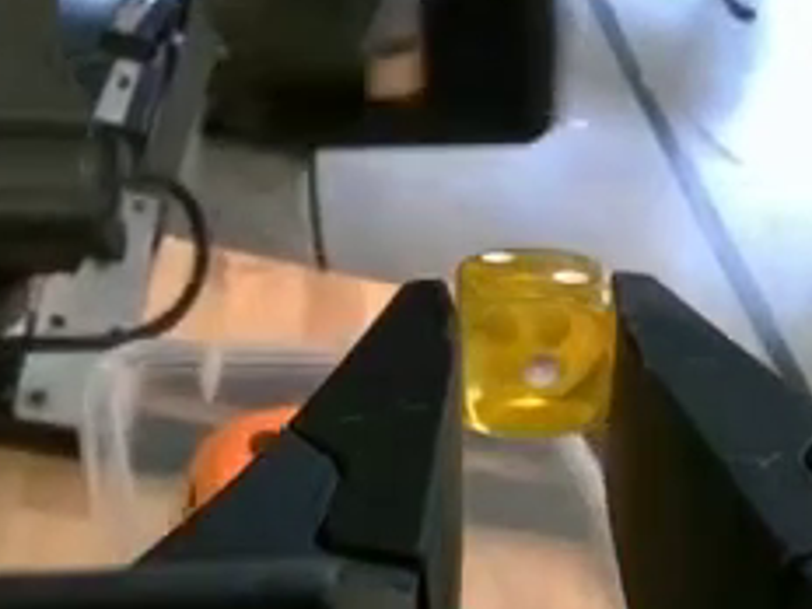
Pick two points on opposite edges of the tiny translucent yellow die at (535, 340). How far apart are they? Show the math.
Physical size ≈ 1.6 cm
Edge pixels: (535, 250), (535, 435)
Size in pixels = 435 - 250 = 185 px
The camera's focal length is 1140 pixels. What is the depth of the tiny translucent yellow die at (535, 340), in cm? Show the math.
Depth = focal length * physical size / size in pixels = 1140 * 1.6 / 185 = 9.9 cm
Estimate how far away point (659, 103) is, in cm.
342.7
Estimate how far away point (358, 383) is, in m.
0.082
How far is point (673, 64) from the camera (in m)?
3.741
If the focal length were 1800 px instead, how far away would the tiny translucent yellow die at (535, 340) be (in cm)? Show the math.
Depth = focal length * physical size / size in pixels = 1800 * 1.6 / 185 = 15.6 cm
